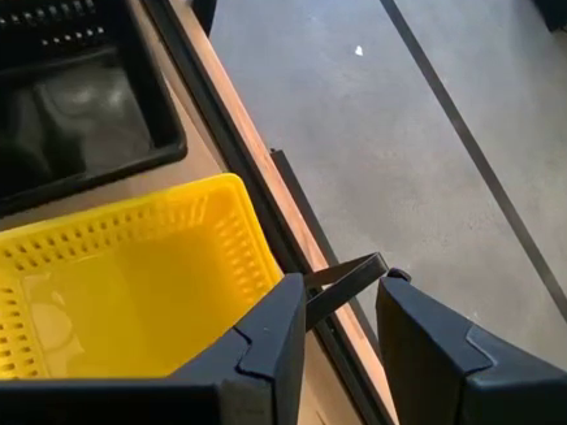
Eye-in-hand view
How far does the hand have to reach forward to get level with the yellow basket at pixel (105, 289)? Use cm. 16.3cm
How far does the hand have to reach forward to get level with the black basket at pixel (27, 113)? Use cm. 23.9cm
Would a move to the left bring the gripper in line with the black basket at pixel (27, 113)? yes
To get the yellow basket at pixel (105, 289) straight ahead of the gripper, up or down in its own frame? down
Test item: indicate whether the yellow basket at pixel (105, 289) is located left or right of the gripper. left
